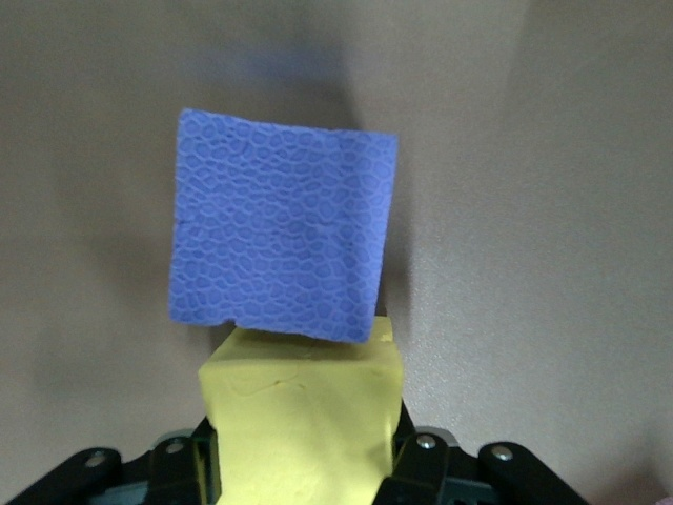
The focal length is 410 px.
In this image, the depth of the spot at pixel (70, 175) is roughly 17 cm.
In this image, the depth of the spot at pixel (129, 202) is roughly 17 cm.
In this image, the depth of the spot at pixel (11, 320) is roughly 18 cm.
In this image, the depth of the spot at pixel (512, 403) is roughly 19 cm.
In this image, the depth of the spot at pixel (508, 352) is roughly 18 cm.
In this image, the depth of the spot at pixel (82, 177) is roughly 17 cm.
